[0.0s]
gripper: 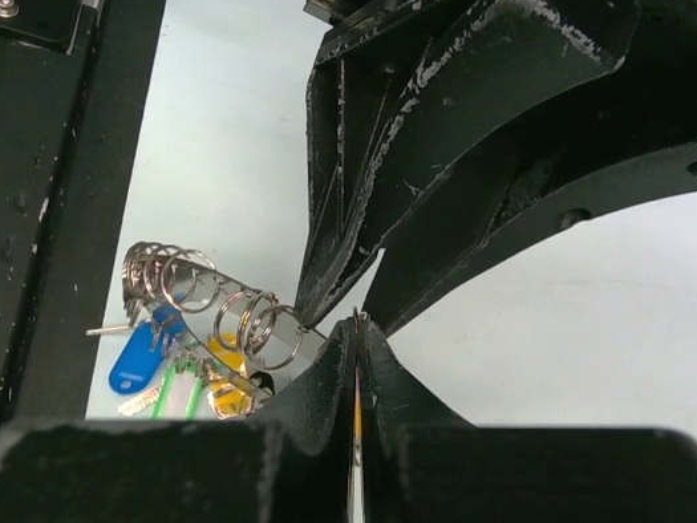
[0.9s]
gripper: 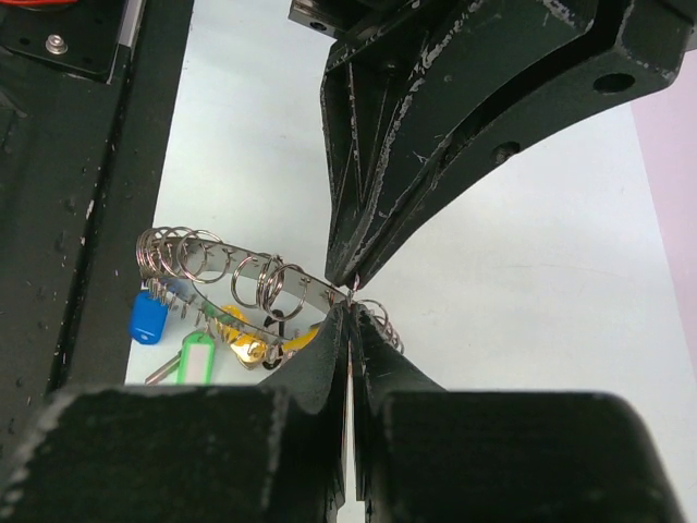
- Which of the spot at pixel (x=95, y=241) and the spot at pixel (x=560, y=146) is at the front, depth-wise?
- The closer one is the spot at pixel (x=95, y=241).
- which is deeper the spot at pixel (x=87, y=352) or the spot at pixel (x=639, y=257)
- Probably the spot at pixel (x=639, y=257).
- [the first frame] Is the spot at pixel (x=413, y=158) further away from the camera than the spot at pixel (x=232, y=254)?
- No
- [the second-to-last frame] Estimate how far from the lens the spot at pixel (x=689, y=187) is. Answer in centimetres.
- 11.0 cm.
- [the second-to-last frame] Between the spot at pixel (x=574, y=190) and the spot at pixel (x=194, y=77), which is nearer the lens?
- Going with the spot at pixel (x=574, y=190).
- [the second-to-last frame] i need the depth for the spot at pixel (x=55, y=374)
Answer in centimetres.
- 28.9 cm, roughly.
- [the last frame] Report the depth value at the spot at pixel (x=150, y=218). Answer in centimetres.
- Close to 32.9 cm.
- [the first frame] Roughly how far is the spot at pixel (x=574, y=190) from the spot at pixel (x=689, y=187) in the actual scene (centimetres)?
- Straight line: 2.3 cm.
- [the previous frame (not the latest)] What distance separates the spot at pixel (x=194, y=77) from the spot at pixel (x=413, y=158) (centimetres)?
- Straight line: 30.8 cm.
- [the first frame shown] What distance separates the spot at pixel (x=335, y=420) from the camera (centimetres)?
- It's roughly 7.9 cm from the lens.
